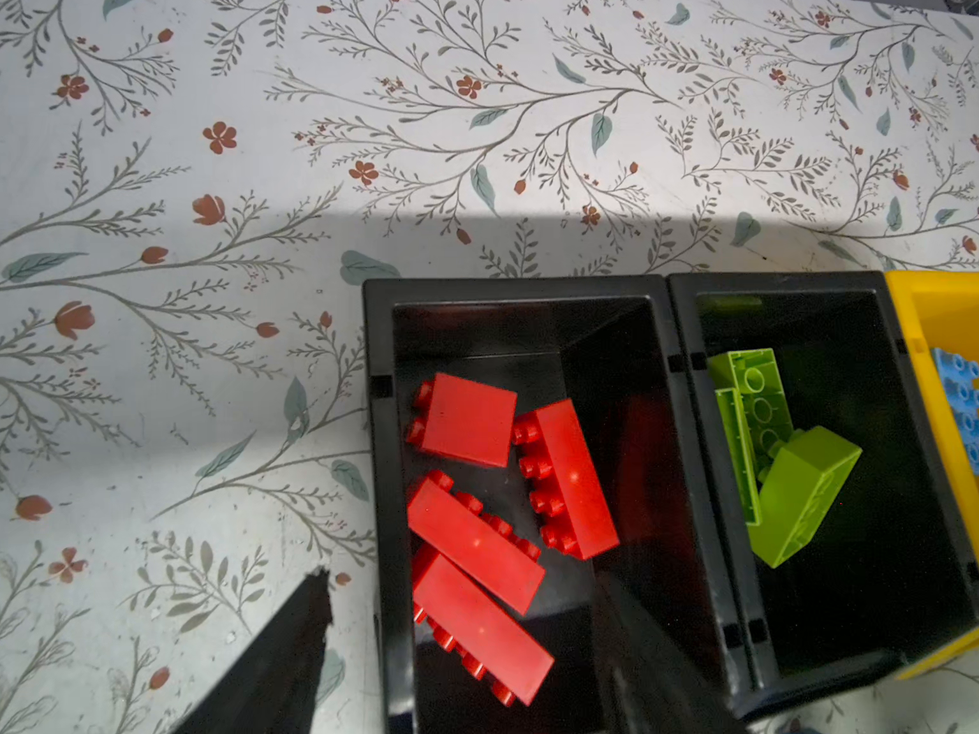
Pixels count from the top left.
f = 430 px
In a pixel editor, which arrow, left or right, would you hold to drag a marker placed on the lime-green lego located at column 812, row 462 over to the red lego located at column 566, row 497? left
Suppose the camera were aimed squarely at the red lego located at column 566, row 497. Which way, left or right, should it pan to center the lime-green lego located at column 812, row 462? right
